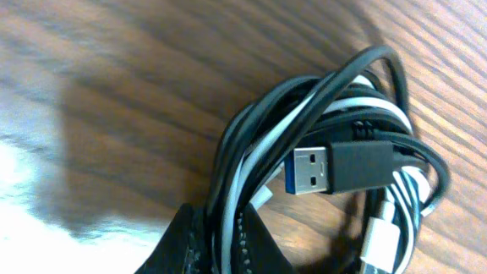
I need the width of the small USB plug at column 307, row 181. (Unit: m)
0.012 m or so.

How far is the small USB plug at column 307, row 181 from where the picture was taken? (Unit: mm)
The depth is 84 mm.

